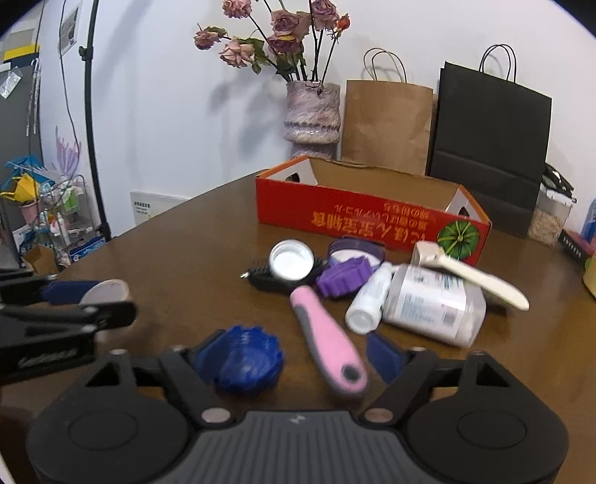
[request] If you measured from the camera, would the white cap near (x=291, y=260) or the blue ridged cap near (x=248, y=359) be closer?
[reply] blue ridged cap
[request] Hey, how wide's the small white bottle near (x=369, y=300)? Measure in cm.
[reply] 2.4
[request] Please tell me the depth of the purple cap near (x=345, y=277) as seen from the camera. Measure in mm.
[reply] 237
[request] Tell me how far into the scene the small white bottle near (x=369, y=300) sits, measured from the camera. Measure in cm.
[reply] 22.2
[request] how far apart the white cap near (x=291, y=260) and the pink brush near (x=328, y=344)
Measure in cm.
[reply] 9.7
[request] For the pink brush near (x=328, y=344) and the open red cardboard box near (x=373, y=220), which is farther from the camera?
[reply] open red cardboard box
